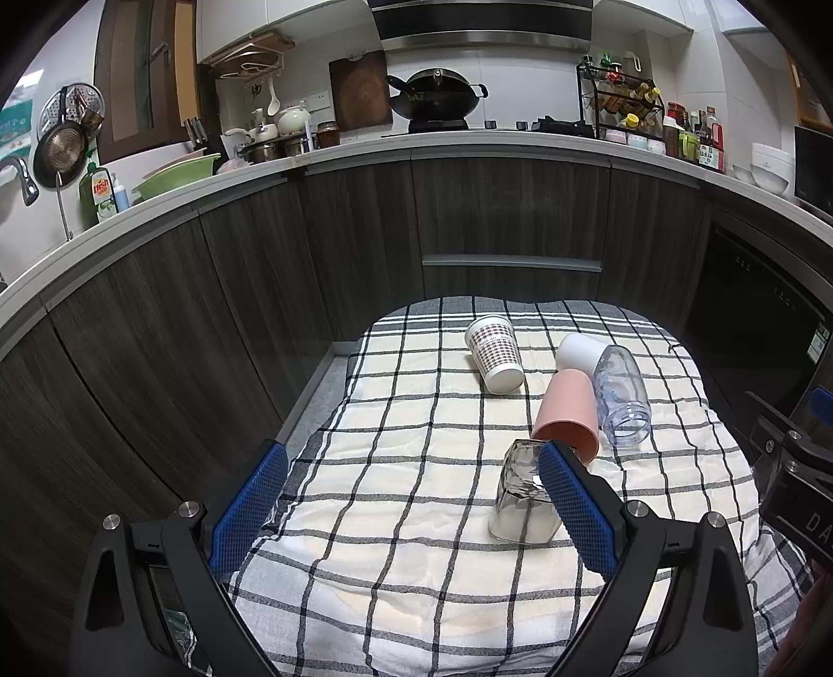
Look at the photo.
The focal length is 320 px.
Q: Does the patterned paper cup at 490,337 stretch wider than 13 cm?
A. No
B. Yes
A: A
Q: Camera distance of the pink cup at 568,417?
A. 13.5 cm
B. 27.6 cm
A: B
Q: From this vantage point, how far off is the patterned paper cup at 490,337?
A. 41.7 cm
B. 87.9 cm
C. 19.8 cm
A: A
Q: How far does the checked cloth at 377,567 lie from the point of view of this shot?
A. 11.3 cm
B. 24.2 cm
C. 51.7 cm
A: B
